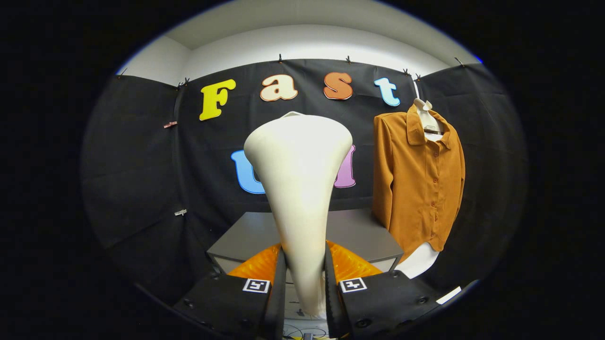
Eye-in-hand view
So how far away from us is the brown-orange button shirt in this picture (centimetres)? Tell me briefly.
That's 40.9 cm.

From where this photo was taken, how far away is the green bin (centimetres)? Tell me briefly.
The camera can't see the green bin from here.

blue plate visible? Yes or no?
No

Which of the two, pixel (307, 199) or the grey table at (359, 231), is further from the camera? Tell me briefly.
The grey table at (359, 231) is deeper.

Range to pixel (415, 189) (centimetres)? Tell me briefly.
The camera is 41.5 cm from pixel (415, 189).

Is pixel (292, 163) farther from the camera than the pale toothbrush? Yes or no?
I can't spot any pale toothbrush.

